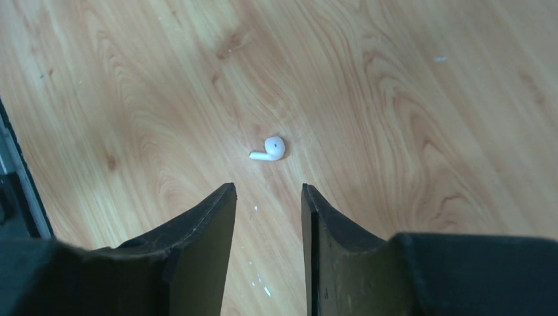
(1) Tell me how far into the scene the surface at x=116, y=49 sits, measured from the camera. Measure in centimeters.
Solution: About 28.1 centimeters from the camera.
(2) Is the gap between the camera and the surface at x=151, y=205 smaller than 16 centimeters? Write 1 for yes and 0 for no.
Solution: 0
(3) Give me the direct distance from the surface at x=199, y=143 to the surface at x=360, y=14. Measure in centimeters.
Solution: About 16.7 centimeters.
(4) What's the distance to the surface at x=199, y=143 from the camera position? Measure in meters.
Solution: Looks like 0.253 meters.
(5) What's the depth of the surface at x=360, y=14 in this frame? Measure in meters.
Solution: It's roughly 0.206 meters from the lens.
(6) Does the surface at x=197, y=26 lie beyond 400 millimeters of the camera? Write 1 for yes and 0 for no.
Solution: 0
